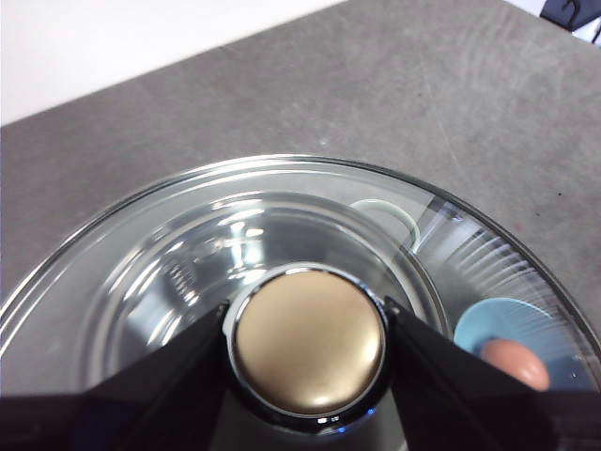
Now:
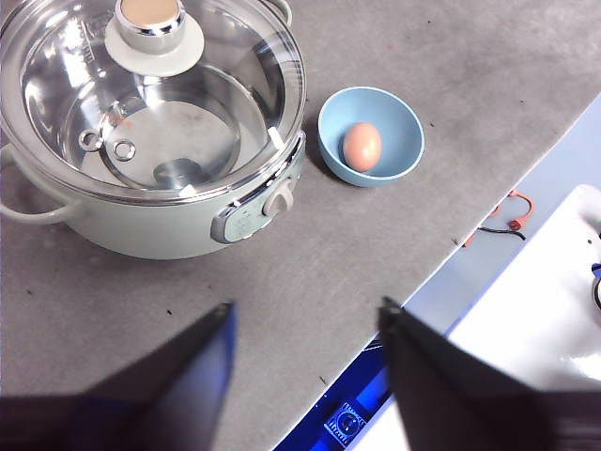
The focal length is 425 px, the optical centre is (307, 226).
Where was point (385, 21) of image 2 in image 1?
[507, 196]
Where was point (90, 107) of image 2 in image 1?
hidden
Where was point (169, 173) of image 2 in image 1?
hidden
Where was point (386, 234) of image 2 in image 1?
out of view
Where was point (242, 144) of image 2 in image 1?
hidden
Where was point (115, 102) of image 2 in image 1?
hidden
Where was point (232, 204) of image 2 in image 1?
out of view
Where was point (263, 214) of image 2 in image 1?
out of view
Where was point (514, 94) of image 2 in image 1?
out of view
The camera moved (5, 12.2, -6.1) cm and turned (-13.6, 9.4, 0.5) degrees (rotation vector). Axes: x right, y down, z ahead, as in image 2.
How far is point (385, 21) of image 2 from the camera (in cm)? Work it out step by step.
Same point in image 1: (507, 196)
Lens distortion: small
Corrected for the turn = (507, 196) rotated by (13.6, -9.4, -0.5) degrees = (433, 94)
Shift in y = 94 - 21 = 73 px
Pixels from centre = 94 - 226 = -132 px
Depth = (focal length * move down - pixels from centre * move ahead) / shift = (425 * 12.2 - (-132) * (-6.1)) / 73 = (5185 - 805.2) / 73 = 4379.8 / 73 = 60.0 cm
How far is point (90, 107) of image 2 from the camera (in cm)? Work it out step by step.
Same point in image 1: hidden, so can't triangulate
Depth by eye: about 39.7 cm
